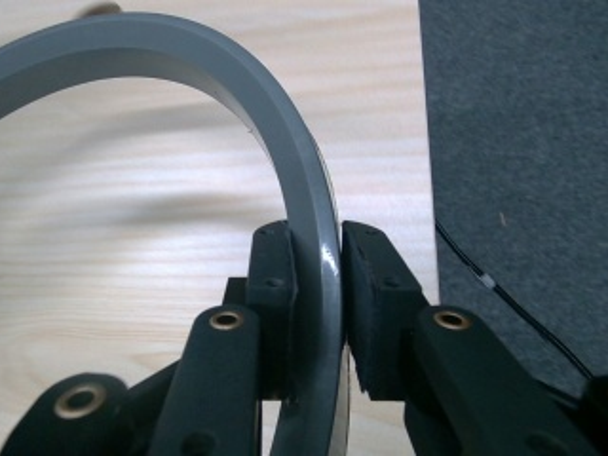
Okay, pixel 588,285 versus pixel 101,291: which one's closer to the camera?
a) pixel 101,291
b) pixel 588,285
Answer: a)
Okay, pixel 428,430 versus pixel 506,35: which one's closer to the camera?
a) pixel 506,35
b) pixel 428,430
Answer: b)
Tell me the distance from the viewpoint to pixel 223,162.
a) 6 in
b) 15 in
c) 4 in
d) 9 in
Answer: d)
distance camera pixel 170,103
a) 22 in
b) 11 in
c) 15 in
Answer: b)
Find the depth of pixel 99,221.
a) 15 in
b) 9 in
c) 6 in
d) 4 in
Answer: b)
